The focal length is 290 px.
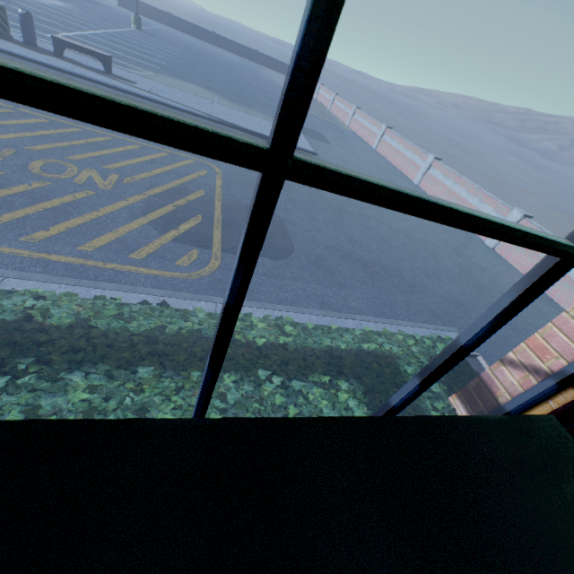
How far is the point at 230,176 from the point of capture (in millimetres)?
7875

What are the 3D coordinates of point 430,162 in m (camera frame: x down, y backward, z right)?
(-6.41, -14.81, 7.38)

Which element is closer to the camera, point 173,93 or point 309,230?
point 309,230

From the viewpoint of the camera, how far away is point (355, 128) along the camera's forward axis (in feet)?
75.5

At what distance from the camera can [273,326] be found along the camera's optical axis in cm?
251

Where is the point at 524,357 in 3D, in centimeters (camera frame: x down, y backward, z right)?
(51, -207, 171)

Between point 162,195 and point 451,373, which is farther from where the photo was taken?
point 162,195

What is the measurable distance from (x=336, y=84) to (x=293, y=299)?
74771 mm

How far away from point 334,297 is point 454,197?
11.3 meters

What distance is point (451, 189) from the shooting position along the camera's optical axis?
13430mm

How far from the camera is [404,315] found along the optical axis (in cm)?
562

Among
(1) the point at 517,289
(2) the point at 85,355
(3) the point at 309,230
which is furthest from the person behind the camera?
(3) the point at 309,230

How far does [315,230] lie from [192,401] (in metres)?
5.83

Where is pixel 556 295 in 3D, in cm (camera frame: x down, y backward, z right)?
(27, -908, 852)

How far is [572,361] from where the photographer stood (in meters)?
1.78

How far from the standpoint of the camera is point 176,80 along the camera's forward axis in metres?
15.0

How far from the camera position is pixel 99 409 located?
1.62 meters

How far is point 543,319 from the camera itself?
7723mm

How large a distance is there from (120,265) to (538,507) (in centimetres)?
462

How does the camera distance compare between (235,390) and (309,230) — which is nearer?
(235,390)

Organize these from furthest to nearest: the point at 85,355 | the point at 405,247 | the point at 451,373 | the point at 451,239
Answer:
the point at 451,239, the point at 405,247, the point at 451,373, the point at 85,355

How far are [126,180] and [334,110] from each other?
27.3m

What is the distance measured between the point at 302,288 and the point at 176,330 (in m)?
3.21
